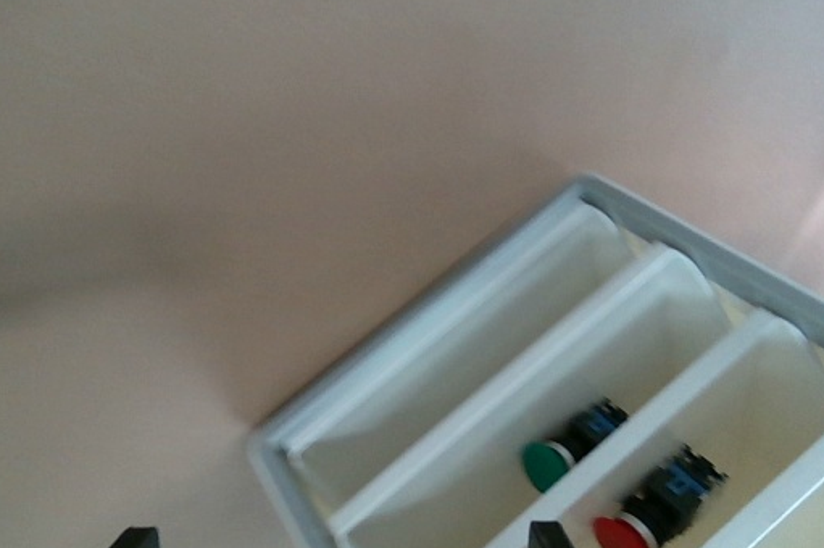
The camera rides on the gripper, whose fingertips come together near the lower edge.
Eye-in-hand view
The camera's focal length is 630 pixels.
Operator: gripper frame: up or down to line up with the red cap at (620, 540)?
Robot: down
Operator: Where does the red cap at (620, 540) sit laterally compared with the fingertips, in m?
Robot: right: 0.145 meters
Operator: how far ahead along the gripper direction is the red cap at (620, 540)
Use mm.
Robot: 188 millimeters
